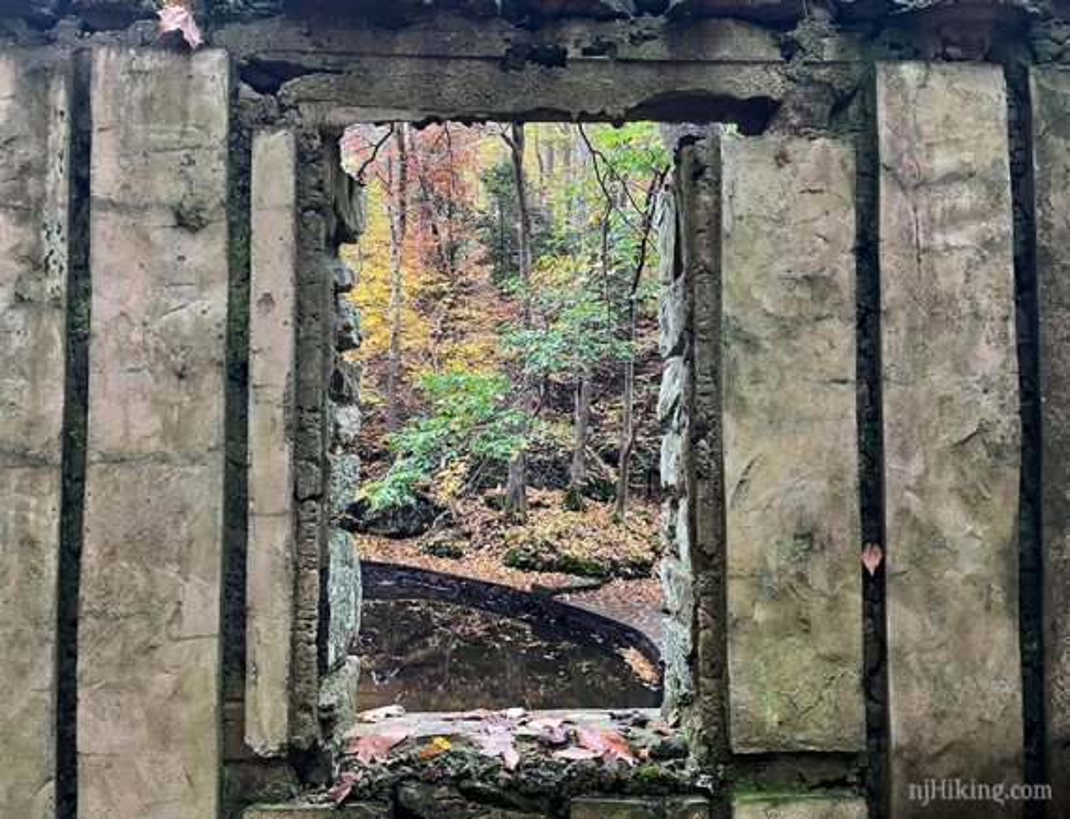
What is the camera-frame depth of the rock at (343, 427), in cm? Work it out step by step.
Opposite edges: (345, 404), (345, 446)
Physical size across the line of sight ≈ 16.0 cm
Size in pixels = 446 − 404 = 42 px
Focal length ≈ 800 px
Depth = focal length × physical size / size in pixels = 800 × 16.0 / 42 = 304.8 cm
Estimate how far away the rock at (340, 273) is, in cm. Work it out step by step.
Opposite edges: (340, 257), (340, 293)
Physical size across the line of sight ≈ 13.6 cm
Size in pixels = 293 − 257 = 36 px
Depth = focal length × physical size / size in pixels = 800 × 13.6 / 36 = 302.2 cm
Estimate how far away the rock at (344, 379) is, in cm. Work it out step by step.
Opposite edges: (340, 356), (340, 403)
Physical size across the line of sight ≈ 17.4 cm
Size in pixels = 403 − 356 = 47 px
Depth = focal length × physical size / size in pixels = 800 × 17.4 / 47 = 296.2 cm
